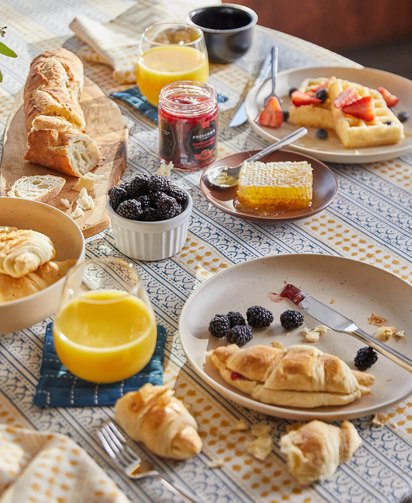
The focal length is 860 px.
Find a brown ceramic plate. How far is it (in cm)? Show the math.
Position in the image: (228, 194)
Edges: (200, 188), (337, 187)
Apparent size = √((337 - 200)² + (188 - 187)²) = 137 px
True size ≈ 15.7 cm
Distance from the camera = focal length × true size / apparent size = 860 × 15.7 / 137 = 98.6 cm
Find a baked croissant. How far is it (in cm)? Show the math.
Position in the image: (291, 375)
Edges: (212, 362), (369, 389)
Apparent size = √((369 - 212)² + (389 - 362)²) = 159 px
True size ≈ 13.3 cm
Distance from the camera = focal length × true size / apparent size = 860 × 13.3 / 159 = 71.9 cm
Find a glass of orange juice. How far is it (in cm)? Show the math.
Position in the image: (104, 322)
Edges: (103, 258), (105, 381)
Apparent size = √((105 - 103)² + (381 - 258)²) = 123 px
True size ≈ 10.4 cm
Distance from the camera = focal length × true size / apparent size = 860 × 10.4 / 123 = 72.7 cm
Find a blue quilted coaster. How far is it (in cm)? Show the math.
Position in the image: (85, 390)
Edges: (36, 387), (162, 369)
Apparent size = √((162 - 36)² + (387 - 369)²) = 127 px
True size ≈ 11.1 cm
Distance from the camera = focal length × true size / apparent size = 860 × 11.1 / 127 = 75.2 cm
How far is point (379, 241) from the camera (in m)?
0.952
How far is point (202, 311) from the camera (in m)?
0.825
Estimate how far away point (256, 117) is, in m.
1.152
